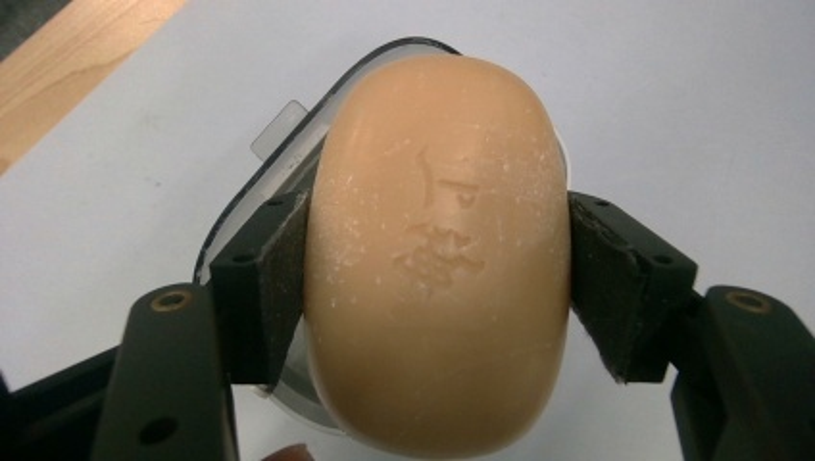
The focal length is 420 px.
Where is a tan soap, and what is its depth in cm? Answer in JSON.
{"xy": [437, 244], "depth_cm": 8.0}
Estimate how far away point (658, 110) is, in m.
0.20
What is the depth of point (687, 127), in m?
0.19
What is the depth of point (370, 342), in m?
0.08
